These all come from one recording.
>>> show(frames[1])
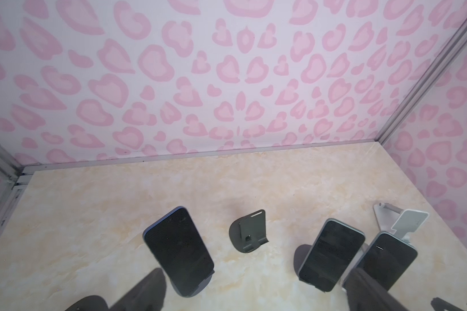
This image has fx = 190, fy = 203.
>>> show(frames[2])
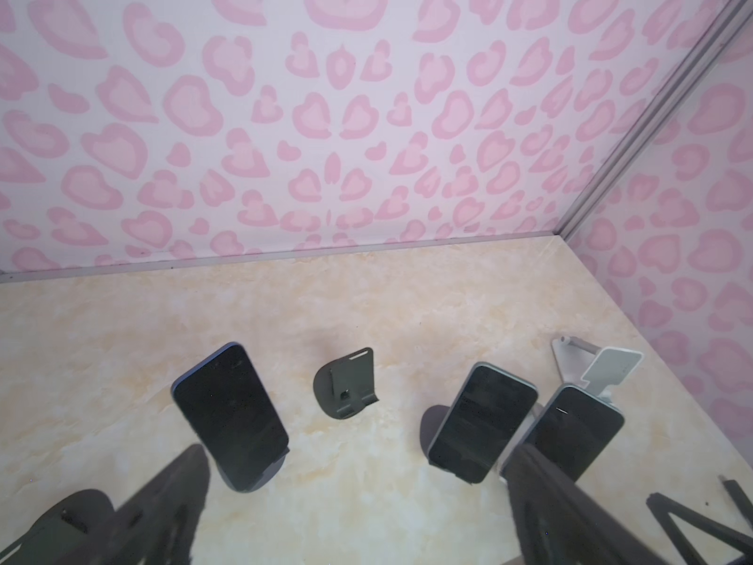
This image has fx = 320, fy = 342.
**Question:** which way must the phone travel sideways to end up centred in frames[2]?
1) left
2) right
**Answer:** 1

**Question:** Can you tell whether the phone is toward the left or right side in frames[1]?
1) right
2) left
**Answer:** 1

